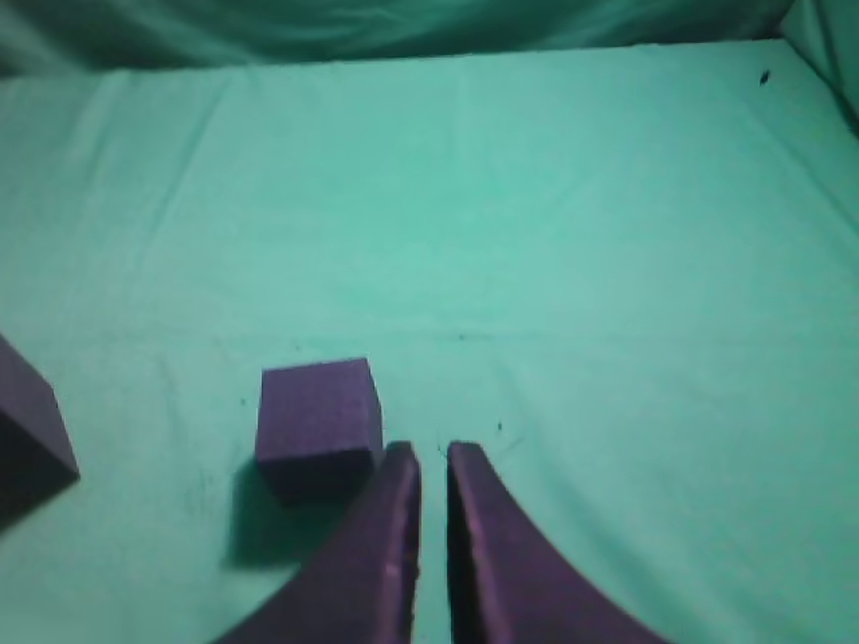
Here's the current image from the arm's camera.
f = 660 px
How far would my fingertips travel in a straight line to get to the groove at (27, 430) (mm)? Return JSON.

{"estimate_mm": 286}

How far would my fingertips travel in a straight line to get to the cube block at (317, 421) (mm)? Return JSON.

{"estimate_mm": 212}

